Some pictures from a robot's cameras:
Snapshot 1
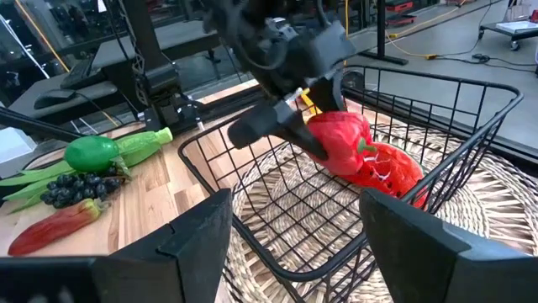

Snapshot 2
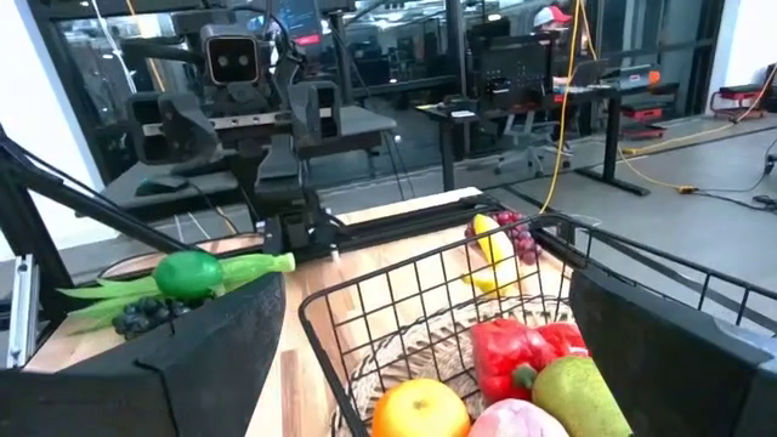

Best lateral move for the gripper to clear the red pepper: left.
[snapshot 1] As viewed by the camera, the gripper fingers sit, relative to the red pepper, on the right.
